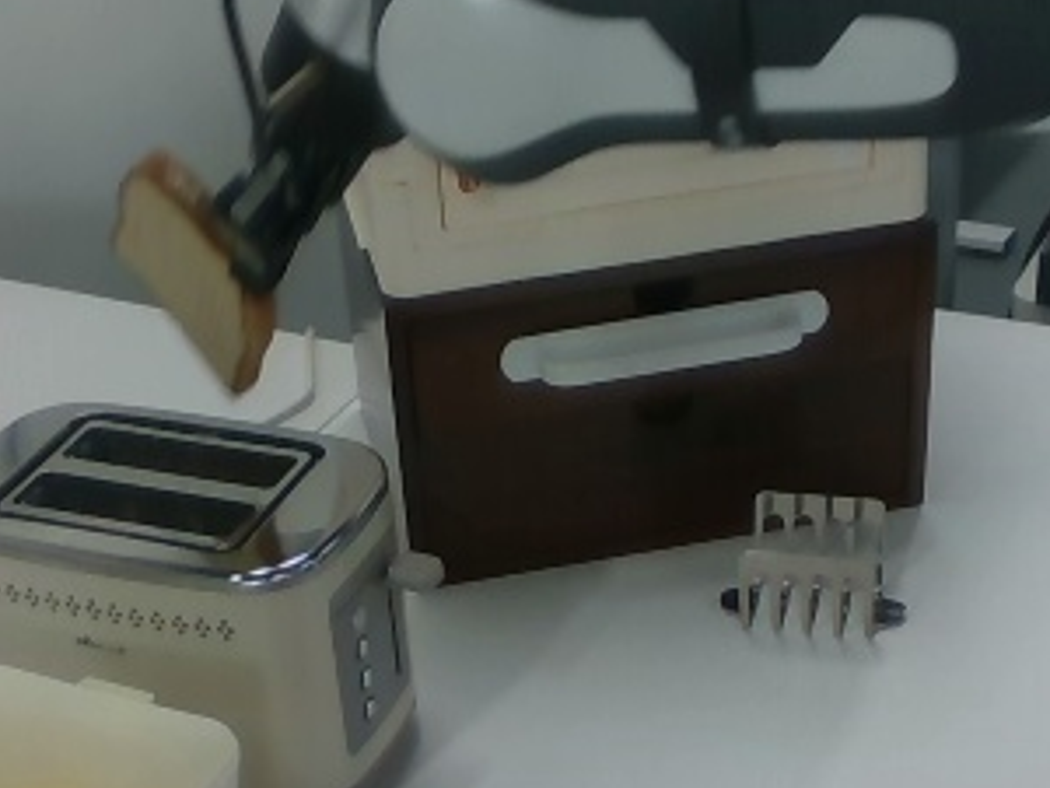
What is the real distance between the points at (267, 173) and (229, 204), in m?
0.022
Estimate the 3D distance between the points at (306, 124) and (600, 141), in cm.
22.0
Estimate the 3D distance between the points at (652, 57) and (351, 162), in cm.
30.2
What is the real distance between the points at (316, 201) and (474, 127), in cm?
24.4
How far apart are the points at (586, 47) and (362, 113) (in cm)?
21.8
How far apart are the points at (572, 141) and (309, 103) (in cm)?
20.8
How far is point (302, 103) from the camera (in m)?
0.927
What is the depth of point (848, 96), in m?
0.692
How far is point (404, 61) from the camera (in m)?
0.755
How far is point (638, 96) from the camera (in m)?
0.725
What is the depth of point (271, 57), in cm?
93.5
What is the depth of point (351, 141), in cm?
93.8
